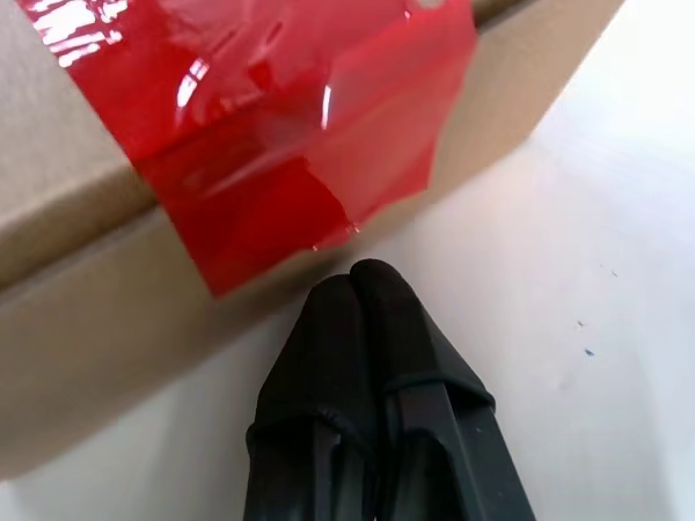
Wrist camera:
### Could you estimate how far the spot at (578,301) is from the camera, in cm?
It's about 9.7cm away.

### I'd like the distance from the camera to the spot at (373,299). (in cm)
Approximately 7.1cm.

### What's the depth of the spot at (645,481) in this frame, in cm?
Looks like 8.1cm.

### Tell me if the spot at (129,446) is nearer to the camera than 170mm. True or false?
true

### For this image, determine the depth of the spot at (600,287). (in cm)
It's roughly 9.9cm from the lens.

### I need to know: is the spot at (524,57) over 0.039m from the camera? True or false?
true

